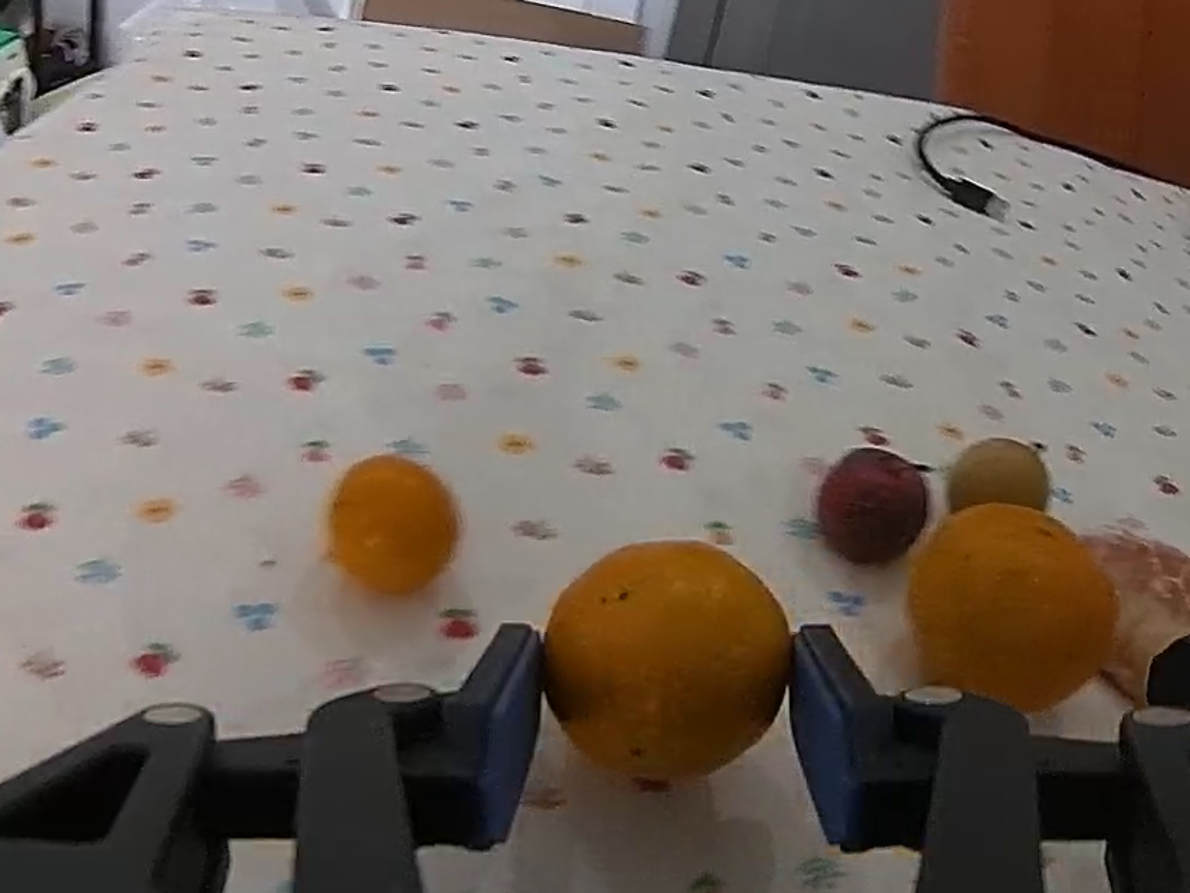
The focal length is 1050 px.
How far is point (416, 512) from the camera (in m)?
0.186
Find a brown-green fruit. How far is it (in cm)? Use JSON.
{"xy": [1000, 467], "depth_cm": 23.5}
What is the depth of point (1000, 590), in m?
0.185
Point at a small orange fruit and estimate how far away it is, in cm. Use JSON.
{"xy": [388, 505], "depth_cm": 18.4}
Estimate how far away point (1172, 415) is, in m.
0.314
